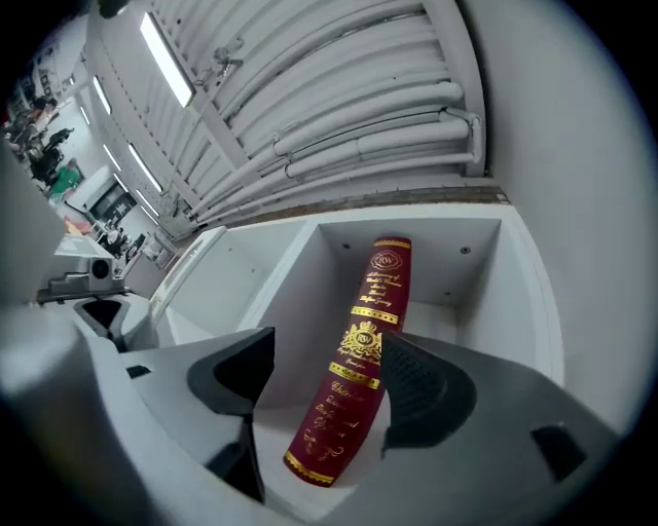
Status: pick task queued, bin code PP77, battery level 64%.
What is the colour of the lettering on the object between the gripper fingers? Gold
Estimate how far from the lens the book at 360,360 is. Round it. About 12 cm.
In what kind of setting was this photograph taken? It was taken indoors, in a room with exposed pipes along the ceiling.
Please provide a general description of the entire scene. A wide-angle view shows two gripper fingers with black pads on either side of a dark red, decorated object resting in a white compartment. Overhead are a pale ceiling, pipes and bright strip lights. A cluttered room is visible in the background on the left.
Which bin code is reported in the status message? The reported bin code is PP77.
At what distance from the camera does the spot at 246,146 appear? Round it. Around 127 cm.
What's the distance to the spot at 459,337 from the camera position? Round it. 23 cm or so.
